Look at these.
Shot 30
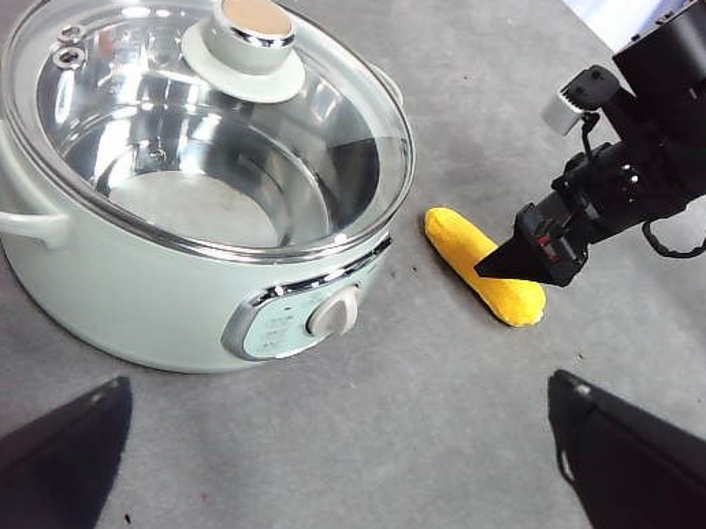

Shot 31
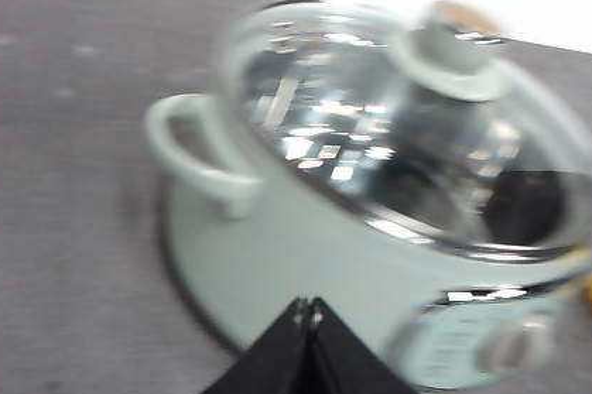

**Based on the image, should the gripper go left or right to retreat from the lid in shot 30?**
right

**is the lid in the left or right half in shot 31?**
right

